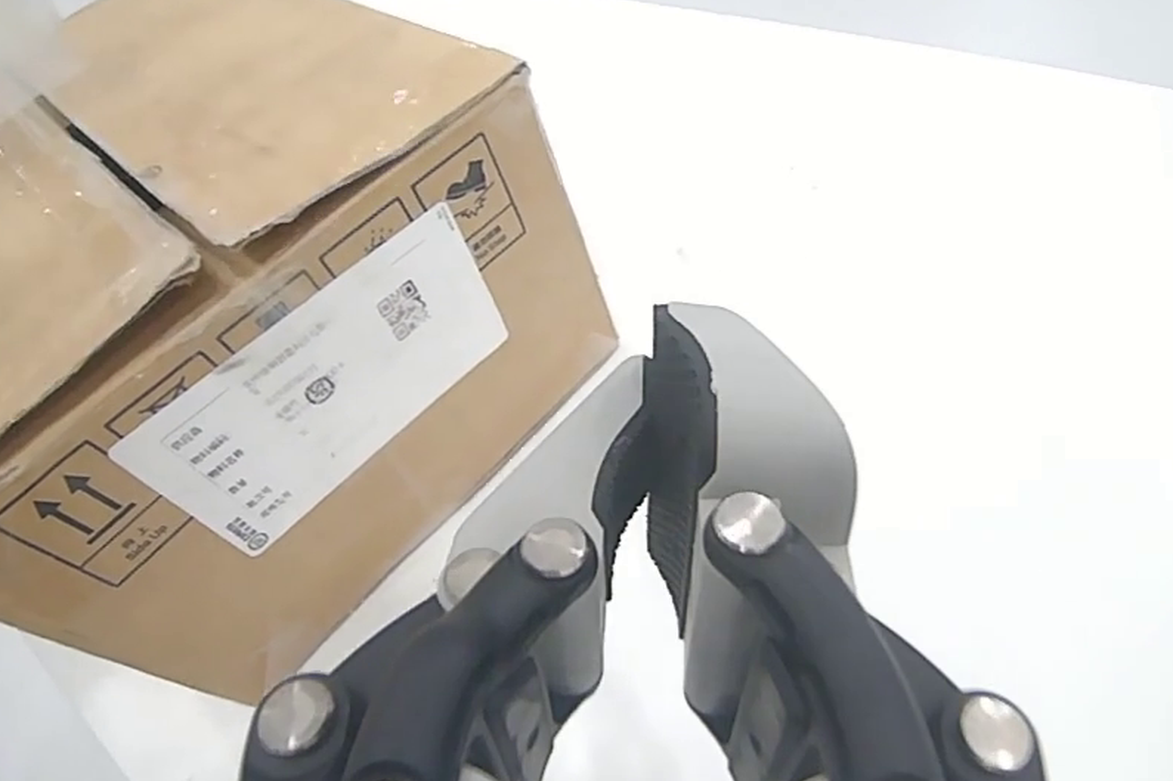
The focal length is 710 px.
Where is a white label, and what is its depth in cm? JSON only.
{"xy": [308, 377], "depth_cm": 24.1}
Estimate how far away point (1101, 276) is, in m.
0.339
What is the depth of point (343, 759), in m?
0.068
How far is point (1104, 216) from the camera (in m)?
0.360
